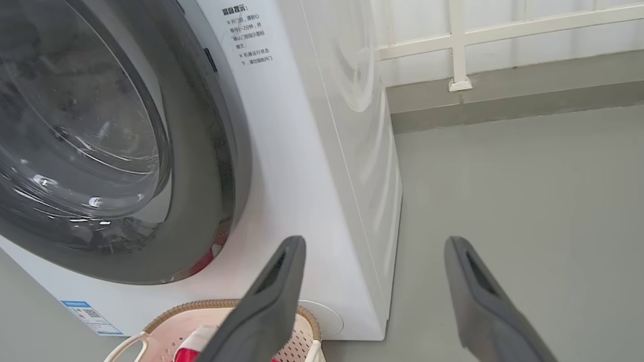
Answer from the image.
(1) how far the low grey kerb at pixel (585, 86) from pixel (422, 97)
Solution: 50.4 centimeters
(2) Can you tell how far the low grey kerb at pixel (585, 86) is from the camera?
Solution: 100.5 centimeters
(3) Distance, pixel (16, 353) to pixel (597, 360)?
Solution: 119.2 centimeters
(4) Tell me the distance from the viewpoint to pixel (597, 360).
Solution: 43.7 centimeters
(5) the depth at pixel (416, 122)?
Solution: 119.8 centimeters
